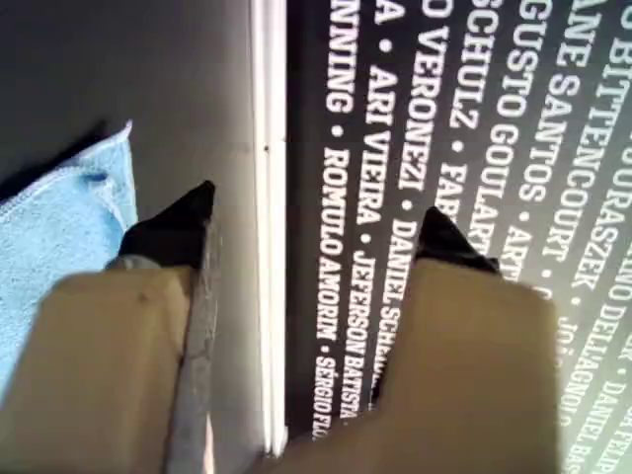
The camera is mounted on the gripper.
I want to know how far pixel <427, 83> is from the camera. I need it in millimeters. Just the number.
516

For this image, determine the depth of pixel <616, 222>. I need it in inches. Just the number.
22.3

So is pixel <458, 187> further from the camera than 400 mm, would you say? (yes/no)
yes

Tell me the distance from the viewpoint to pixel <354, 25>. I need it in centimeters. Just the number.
49.3

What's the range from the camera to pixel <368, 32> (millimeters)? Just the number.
496

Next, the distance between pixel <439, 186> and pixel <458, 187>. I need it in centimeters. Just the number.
2.0

